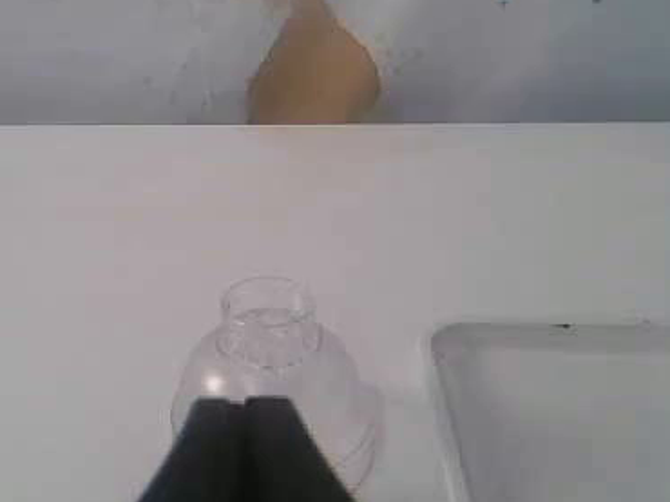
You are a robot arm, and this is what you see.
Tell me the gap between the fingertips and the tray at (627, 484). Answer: ~0.313 m
